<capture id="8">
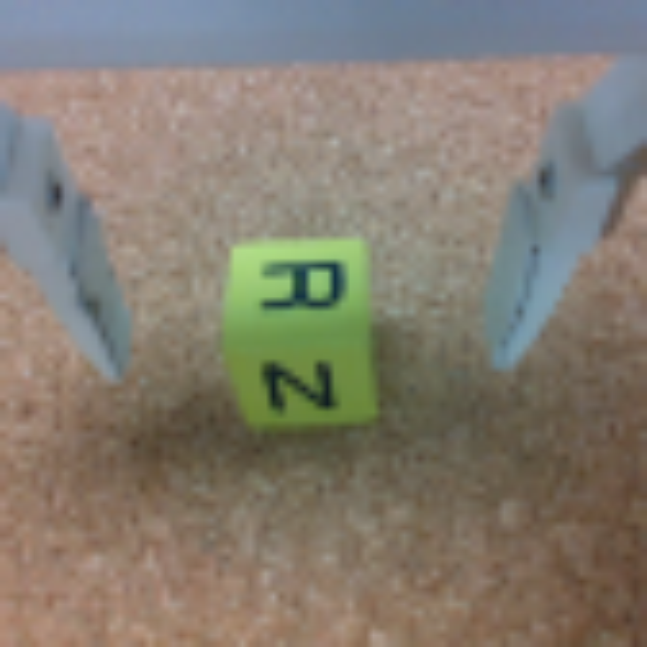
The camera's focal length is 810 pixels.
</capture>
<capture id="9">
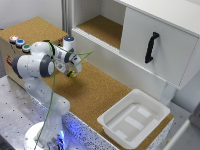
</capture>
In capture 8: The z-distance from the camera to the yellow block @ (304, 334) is 0.172 m.
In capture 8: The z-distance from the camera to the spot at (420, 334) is 0.223 m.
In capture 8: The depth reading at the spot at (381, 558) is 0.184 m.
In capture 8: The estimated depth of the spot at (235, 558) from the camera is 0.188 m.
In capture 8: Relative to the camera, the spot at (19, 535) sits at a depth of 0.197 m.
